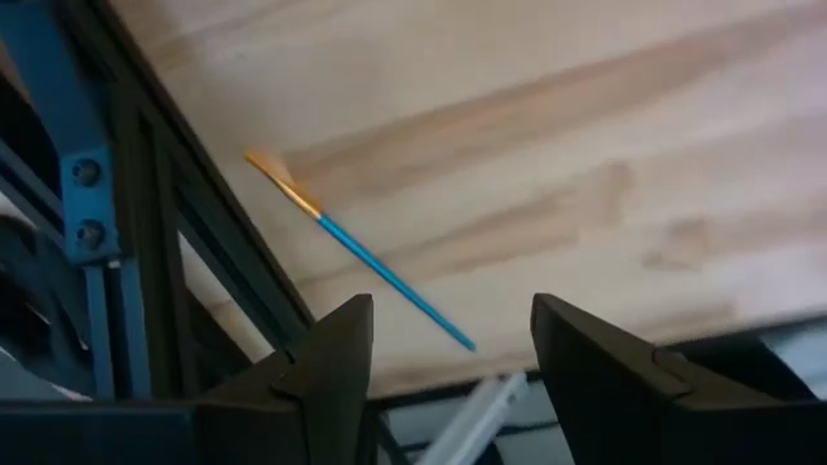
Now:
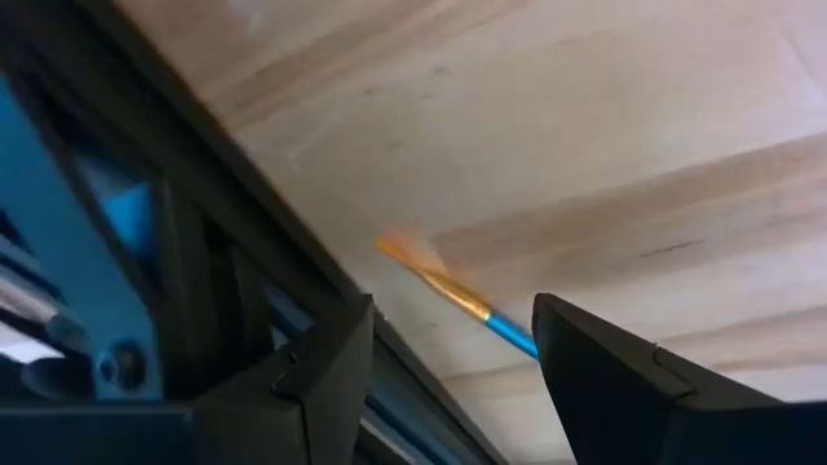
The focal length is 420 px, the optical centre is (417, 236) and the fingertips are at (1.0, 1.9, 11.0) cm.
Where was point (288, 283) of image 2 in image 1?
[191, 177]
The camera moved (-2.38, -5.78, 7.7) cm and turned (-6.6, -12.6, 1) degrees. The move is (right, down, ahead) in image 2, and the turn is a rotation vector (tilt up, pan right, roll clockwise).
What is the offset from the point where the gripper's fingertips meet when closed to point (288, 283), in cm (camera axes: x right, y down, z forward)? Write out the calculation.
Same point in image 1: (191, 177)
Lens distortion: small
Corrected for the turn = (191, 177) rotated by (6.6, 12.6, -1) degrees = (294, 137)
Disparity in y = 137 - 283 = -146 px
Pixels from centre = 137 - 236 = -99 px
Depth = (focal length * move down - pixels from centre * move ahead) / disparity = (420 * (-5.78) - (-99) * 7.7) / (-146) = (-2427.6 - (-762.3)) / (-146) = -1665.3 / (-146) = 11.4 cm
Right of the camera = (x - centre x) * depth / focal length = (288 - 417) * 11.4 / 420 = -3.5 cm
Down from the camera = (y - centre y) * depth / focal length = (283 - 236) * 11.4 / 420 = 1.3 cm
From the fingertips = (right, down, depth) - fingertips = (-3.5, 1.3, 11.4) - (1.0, 1.9, 11.0) = (-4.5, -0.6, 0.4) cm
Between the fingers? maybe
